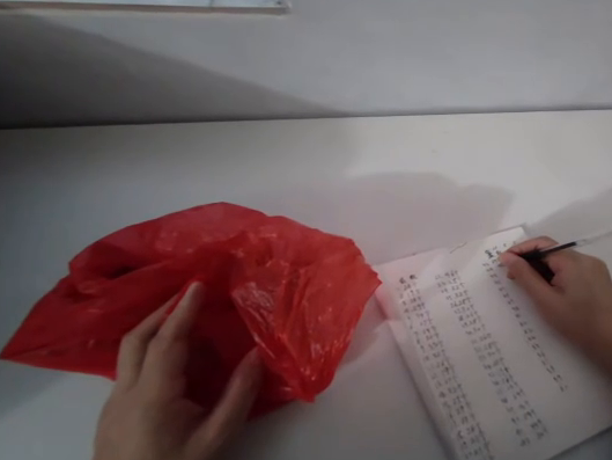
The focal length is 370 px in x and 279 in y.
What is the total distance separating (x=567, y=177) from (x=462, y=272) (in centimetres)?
20.2

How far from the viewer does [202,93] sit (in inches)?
17.24

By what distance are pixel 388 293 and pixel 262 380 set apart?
0.355ft

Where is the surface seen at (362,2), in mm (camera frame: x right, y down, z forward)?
(41, -270, 314)

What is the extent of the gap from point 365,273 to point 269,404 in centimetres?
13.3

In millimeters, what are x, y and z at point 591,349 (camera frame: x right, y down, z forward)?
(198, 123, 227)

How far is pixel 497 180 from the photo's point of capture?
1.203 feet

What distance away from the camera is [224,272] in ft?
1.052

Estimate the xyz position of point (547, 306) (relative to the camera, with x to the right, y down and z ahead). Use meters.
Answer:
(0.175, 0.084, 0.247)

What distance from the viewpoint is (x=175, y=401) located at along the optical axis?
0.267 meters

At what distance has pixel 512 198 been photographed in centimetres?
34.8

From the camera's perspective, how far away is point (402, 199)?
0.379m

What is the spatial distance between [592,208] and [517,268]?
150mm

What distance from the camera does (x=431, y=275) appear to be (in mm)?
319

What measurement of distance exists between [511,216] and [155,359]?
30.0cm

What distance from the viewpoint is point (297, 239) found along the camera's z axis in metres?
0.276

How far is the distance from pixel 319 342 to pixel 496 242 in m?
0.193

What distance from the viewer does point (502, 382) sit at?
260mm
